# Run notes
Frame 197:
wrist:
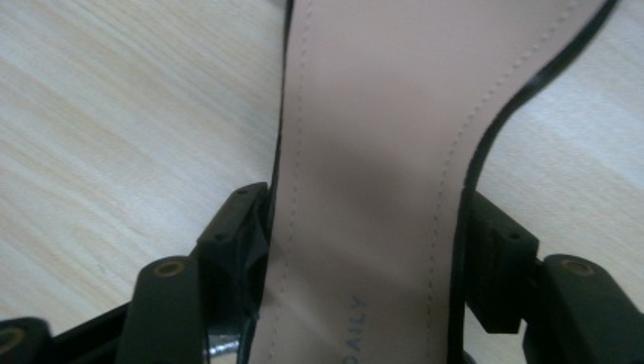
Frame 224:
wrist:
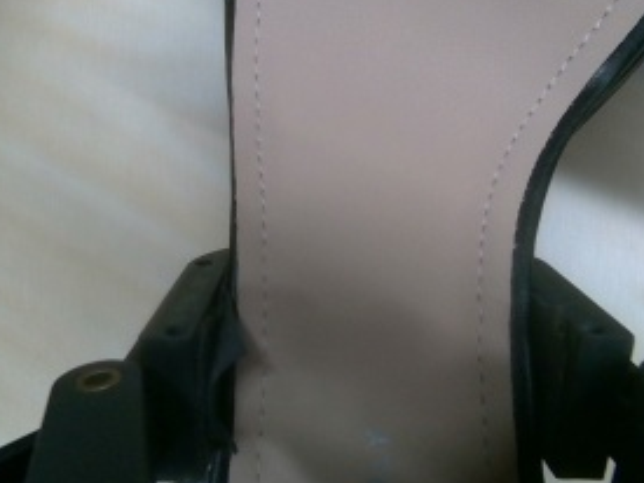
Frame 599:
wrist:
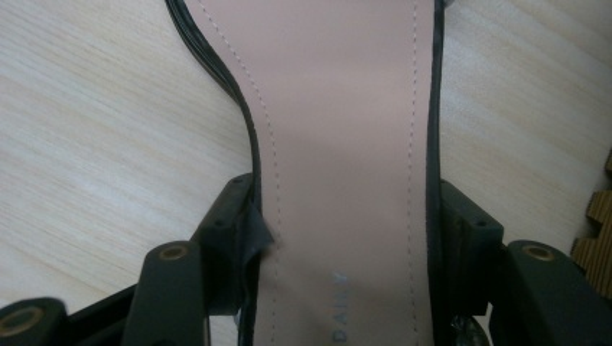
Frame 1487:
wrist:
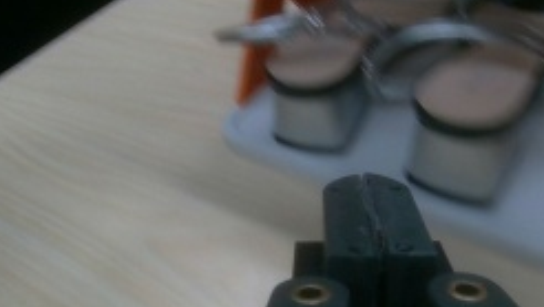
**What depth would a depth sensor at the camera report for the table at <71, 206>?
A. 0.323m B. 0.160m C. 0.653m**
A. 0.323m

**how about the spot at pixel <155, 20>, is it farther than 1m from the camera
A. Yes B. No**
B. No

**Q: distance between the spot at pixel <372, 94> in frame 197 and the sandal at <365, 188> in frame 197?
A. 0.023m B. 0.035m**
A. 0.023m

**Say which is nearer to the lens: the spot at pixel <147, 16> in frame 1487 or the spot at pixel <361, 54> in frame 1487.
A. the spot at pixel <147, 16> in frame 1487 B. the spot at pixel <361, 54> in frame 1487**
B. the spot at pixel <361, 54> in frame 1487

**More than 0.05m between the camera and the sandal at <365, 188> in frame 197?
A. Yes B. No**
A. Yes

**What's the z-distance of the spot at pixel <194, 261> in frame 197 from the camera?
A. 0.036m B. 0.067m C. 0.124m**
B. 0.067m

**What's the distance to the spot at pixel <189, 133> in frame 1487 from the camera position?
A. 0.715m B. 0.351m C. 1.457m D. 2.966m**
B. 0.351m

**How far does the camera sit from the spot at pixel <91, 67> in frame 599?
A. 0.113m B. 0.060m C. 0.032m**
A. 0.113m

